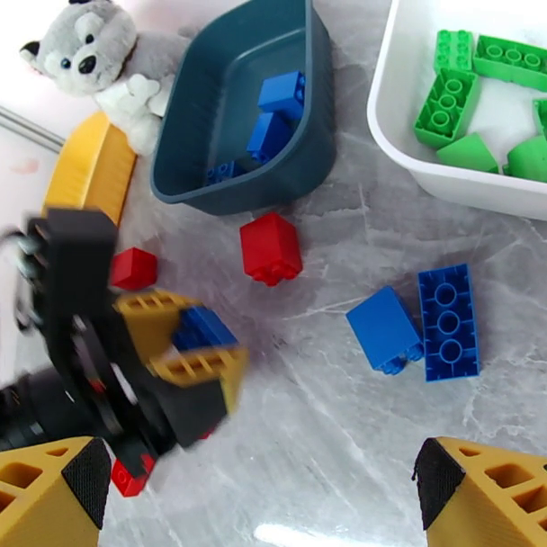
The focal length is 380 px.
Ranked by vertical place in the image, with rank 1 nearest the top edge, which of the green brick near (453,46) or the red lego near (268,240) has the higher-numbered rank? The red lego
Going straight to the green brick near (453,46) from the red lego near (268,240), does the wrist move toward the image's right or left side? Right
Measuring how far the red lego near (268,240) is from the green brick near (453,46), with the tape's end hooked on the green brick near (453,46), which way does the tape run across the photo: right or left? Left
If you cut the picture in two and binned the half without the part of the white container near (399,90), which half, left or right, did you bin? Left
